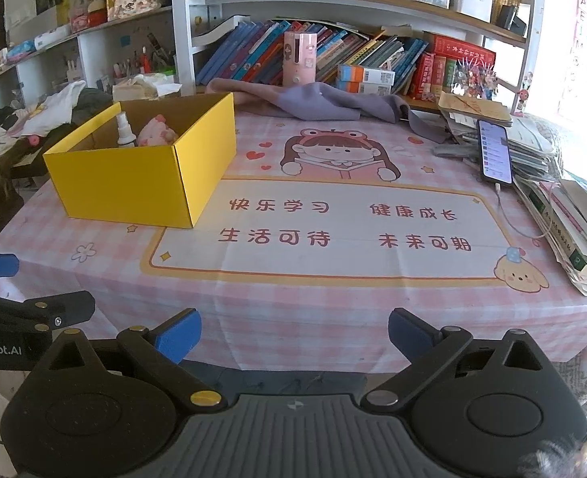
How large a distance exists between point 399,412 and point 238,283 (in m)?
0.270

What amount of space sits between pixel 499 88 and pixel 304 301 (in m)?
0.886

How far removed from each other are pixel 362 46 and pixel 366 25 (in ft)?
0.537

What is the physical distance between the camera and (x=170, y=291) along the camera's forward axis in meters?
0.302

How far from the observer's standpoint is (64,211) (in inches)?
15.57

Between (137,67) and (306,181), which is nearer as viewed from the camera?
(306,181)

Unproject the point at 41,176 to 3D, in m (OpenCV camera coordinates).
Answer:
(-0.699, -0.172, 0.599)

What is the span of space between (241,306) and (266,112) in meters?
0.520

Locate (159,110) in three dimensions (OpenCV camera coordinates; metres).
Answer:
(-0.243, -0.231, 0.469)

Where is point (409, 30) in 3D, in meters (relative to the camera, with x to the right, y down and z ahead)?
(0.336, -0.606, 0.671)

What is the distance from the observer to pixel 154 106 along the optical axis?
0.464m

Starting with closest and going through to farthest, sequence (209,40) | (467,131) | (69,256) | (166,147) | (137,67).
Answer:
(166,147), (69,256), (467,131), (209,40), (137,67)

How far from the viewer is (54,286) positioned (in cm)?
32.7

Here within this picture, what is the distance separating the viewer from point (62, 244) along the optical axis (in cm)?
34.0

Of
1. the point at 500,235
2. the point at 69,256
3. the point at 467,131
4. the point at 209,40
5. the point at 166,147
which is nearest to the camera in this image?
the point at 166,147

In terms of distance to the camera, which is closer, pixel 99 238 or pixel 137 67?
pixel 99 238

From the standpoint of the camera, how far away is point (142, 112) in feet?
1.545

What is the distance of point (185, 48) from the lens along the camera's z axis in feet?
2.061

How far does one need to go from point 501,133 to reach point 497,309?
43.4 centimetres

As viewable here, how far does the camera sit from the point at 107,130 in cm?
44.2

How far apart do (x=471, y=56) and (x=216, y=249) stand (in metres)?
0.869

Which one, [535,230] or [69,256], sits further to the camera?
[535,230]

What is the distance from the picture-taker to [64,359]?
0.202 ft
